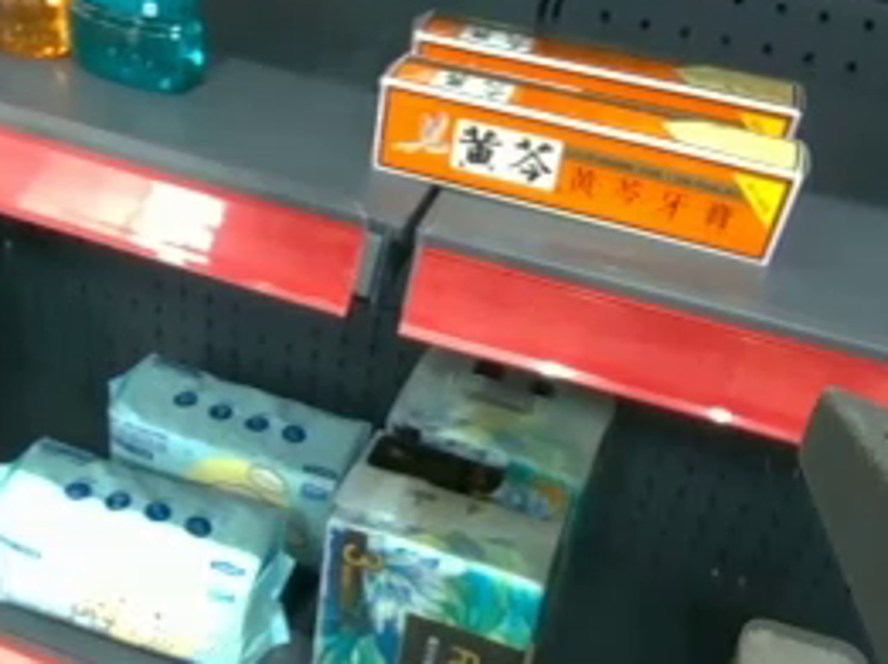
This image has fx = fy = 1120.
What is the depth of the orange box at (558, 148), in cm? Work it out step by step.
True size ≈ 18.3 cm
Edges: (383, 107), (790, 204)
Apparent size = sqrt((790 - 383)^2 + (204 - 107)^2) = 418 px
Depth = focal length * true size / apparent size = 1120 * 18.3 / 418 = 49.0 cm
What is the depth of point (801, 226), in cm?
52.6
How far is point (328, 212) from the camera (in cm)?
49.1
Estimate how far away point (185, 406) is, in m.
0.85
